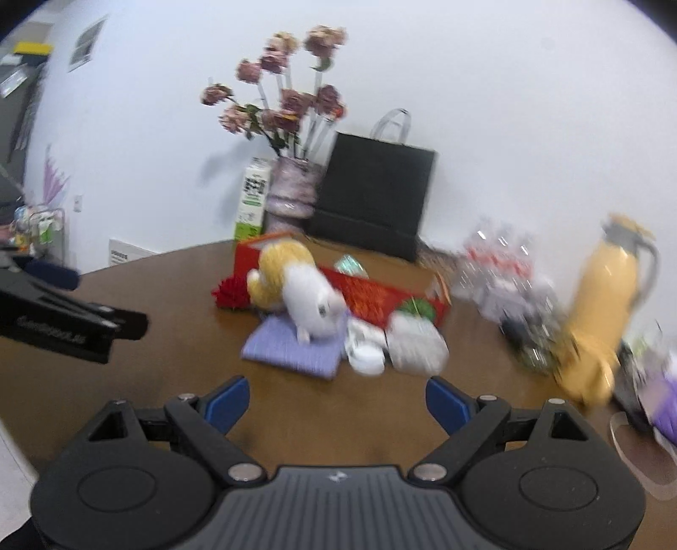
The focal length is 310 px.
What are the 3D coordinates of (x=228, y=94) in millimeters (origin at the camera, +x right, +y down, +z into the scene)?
(-290, -548, 649)

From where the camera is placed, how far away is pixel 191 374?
26.2 cm

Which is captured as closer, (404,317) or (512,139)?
(404,317)

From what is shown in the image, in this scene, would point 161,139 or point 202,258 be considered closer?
point 202,258

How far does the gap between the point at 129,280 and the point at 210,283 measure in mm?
137

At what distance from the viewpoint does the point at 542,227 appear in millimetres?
680

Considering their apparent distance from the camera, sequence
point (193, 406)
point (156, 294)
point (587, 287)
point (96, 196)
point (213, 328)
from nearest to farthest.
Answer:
point (193, 406), point (213, 328), point (156, 294), point (587, 287), point (96, 196)

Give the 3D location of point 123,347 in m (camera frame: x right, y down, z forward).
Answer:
(-0.220, 0.043, 0.265)

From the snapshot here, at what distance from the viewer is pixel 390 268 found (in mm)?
644

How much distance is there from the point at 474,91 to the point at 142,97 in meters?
1.239

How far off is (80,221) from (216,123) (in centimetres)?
101.7

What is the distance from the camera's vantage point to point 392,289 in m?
0.425

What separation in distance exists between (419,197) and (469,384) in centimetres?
45.0

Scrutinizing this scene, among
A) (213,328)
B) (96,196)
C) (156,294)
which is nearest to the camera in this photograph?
(213,328)

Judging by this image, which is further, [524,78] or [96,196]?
[96,196]

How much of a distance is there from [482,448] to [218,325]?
34.6 cm

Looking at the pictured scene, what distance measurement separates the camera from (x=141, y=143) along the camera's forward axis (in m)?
0.960

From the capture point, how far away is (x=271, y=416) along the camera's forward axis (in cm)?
24.3

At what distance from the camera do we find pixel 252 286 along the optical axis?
1.222 ft

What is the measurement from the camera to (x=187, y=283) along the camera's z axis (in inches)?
18.14

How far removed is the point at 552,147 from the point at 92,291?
102.9cm

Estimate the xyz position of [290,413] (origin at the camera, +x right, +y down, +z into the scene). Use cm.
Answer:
(-4.1, 9.1, 25.1)

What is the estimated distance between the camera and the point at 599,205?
605mm
